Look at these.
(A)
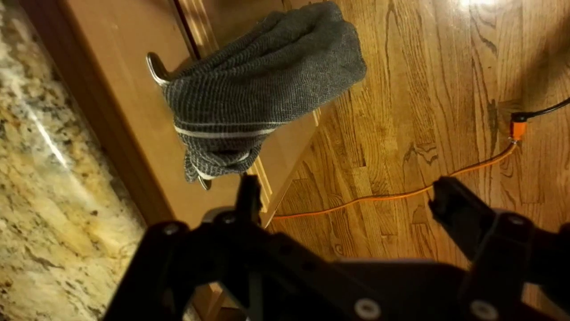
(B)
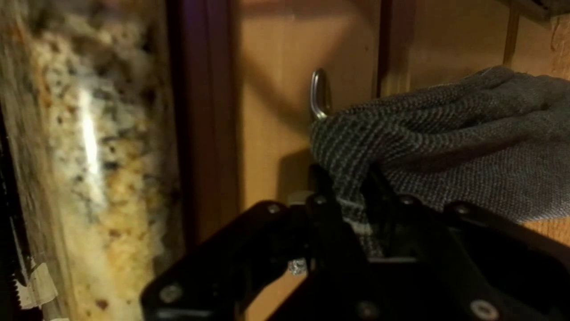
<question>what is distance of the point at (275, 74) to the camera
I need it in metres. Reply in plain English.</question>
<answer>The camera sees the point at (275, 74) at a depth of 0.153m.</answer>
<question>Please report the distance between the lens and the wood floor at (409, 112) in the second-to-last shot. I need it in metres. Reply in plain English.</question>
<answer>In camera coordinates, the wood floor at (409, 112) in the second-to-last shot has a depth of 1.020m.</answer>
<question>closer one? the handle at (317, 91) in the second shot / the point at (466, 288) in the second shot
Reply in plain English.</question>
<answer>Out of the handle at (317, 91) in the second shot and the point at (466, 288) in the second shot, closest to the camera is the point at (466, 288) in the second shot.</answer>
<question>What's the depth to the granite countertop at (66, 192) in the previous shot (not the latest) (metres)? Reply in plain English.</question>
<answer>Along the camera's viewing axis, the granite countertop at (66, 192) in the previous shot (not the latest) is 0.181m out.</answer>
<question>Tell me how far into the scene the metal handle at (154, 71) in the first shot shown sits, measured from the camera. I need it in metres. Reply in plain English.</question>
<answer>The distance from the camera to the metal handle at (154, 71) in the first shot shown is 0.265m.</answer>
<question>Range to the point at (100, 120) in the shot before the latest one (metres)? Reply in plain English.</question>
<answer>The scene depth at the point at (100, 120) in the shot before the latest one is 0.220m.</answer>
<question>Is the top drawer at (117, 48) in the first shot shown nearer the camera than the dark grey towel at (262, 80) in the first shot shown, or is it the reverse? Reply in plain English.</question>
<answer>Of the top drawer at (117, 48) in the first shot shown and the dark grey towel at (262, 80) in the first shot shown, the shallower in depth is the top drawer.</answer>
